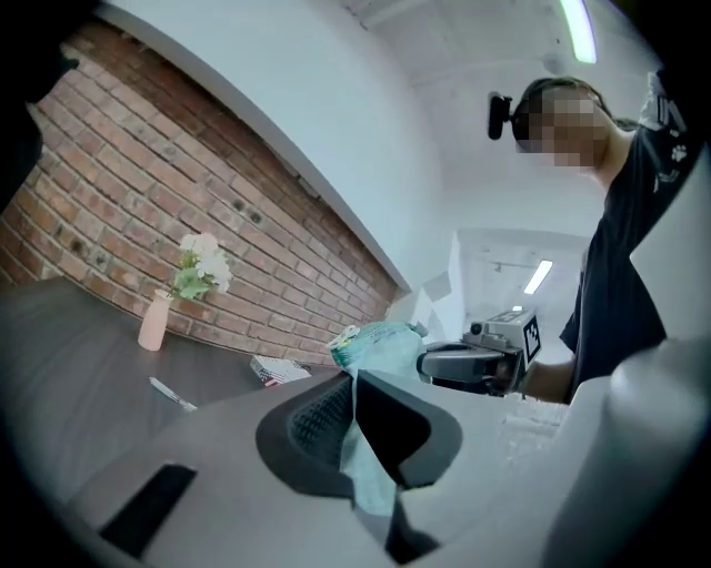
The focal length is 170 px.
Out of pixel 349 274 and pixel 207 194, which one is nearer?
pixel 207 194

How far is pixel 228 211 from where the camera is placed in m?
0.438

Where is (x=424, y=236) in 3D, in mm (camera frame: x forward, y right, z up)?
(1305, 579, 405)

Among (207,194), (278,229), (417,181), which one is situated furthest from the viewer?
(417,181)

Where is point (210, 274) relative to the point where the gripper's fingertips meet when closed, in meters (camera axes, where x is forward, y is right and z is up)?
(0.191, -0.321, 0.078)

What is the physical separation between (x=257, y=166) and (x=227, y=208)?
0.606 feet

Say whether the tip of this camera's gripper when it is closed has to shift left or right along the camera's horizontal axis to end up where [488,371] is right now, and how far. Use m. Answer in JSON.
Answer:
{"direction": "right", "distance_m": 0.156}

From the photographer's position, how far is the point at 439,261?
3.942ft

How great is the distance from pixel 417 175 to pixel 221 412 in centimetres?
146.2

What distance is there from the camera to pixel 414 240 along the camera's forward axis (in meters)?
1.153

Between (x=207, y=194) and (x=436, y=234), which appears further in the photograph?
(x=436, y=234)

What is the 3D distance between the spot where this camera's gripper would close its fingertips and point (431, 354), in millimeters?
103

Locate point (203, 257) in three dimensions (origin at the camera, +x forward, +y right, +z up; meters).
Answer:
(0.293, -0.329, 0.061)

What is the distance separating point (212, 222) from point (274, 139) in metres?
0.336

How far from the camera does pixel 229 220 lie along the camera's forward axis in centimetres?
44.7

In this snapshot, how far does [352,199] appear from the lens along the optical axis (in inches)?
25.34

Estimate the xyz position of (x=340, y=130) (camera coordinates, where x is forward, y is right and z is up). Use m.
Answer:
(0.535, -0.057, 0.627)

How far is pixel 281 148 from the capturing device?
448 mm

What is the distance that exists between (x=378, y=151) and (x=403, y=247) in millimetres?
574

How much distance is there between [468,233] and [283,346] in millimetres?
1695

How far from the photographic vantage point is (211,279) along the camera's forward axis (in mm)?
310

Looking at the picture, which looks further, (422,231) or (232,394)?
(422,231)

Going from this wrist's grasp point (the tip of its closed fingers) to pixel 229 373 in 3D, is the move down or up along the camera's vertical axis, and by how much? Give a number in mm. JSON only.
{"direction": "down", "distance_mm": 180}

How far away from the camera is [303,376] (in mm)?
498

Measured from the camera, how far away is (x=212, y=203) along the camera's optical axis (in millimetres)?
397

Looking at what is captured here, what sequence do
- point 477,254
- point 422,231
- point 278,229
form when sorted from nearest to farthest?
point 278,229, point 422,231, point 477,254

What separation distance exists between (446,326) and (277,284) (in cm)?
250.0
